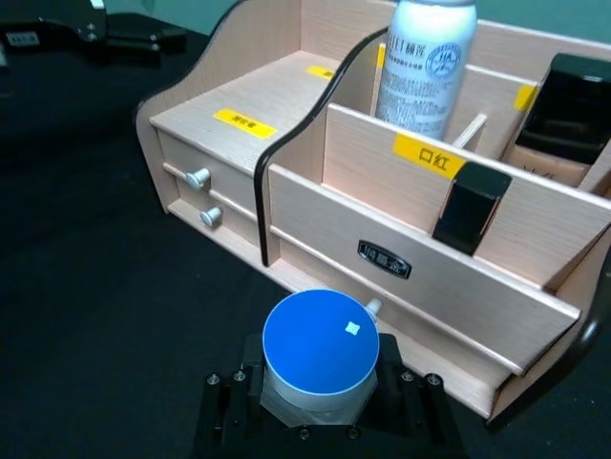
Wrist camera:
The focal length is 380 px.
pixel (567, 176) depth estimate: 192 mm.
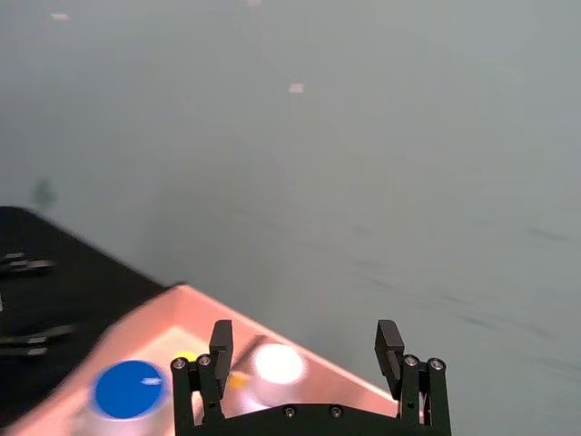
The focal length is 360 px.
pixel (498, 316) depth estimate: 400 mm.
